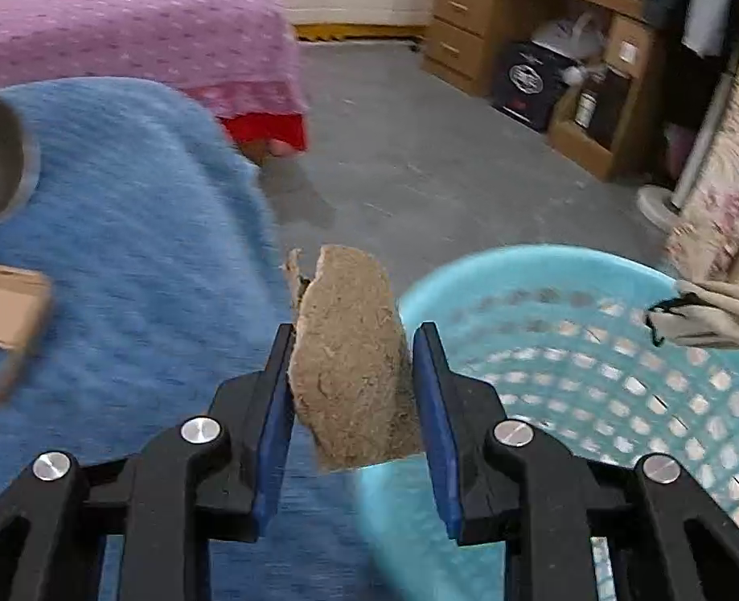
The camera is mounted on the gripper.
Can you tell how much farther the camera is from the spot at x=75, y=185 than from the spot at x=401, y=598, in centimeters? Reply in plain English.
by 11.7 cm

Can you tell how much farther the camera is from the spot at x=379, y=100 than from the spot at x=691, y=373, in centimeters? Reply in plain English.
by 152.6 cm

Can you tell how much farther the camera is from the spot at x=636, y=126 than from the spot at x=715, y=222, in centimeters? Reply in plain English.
by 46.5 cm

